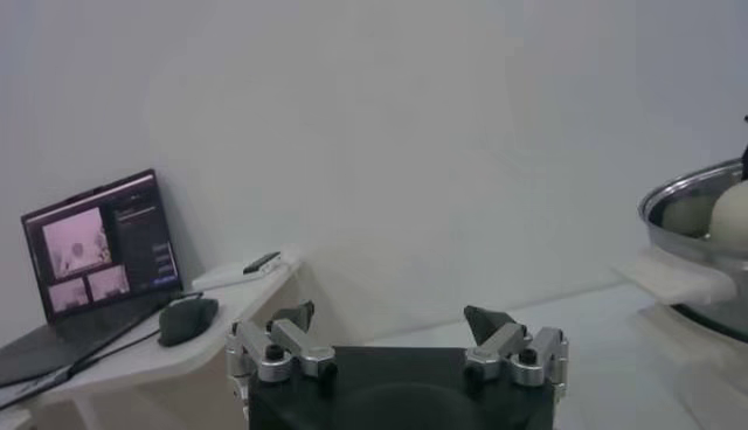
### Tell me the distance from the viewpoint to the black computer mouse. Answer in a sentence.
The distance between the camera and the black computer mouse comes out to 49.3 cm.

